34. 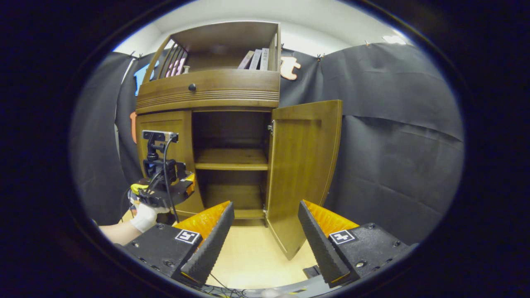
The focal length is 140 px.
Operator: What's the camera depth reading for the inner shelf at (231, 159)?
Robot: 0.527 m.
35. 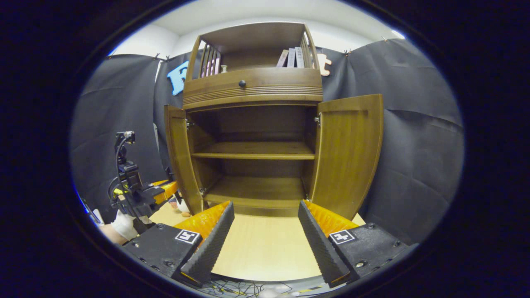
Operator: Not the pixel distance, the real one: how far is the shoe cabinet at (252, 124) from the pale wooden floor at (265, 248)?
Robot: 0.769 m.
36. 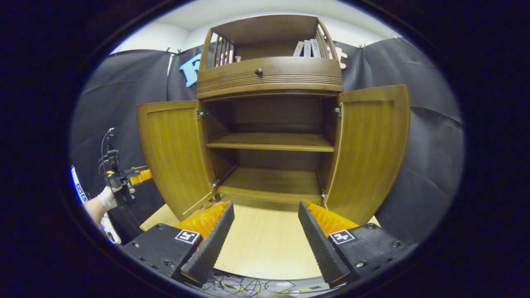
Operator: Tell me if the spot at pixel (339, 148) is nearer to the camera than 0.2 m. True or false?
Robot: False.
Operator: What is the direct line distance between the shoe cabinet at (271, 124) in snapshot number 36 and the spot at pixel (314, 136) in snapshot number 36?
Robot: 0.292 m.
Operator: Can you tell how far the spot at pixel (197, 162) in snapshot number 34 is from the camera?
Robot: 0.467 m.
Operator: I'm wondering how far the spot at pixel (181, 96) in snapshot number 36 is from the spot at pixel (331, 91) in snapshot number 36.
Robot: 1.039 m.
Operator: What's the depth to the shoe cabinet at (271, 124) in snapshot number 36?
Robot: 0.797 m.
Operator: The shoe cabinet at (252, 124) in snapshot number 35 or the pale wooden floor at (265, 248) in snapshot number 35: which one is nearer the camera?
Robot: The pale wooden floor.
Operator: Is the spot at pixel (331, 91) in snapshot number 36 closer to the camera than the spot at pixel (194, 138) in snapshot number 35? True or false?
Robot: True.
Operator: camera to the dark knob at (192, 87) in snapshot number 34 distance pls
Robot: 0.326 m.
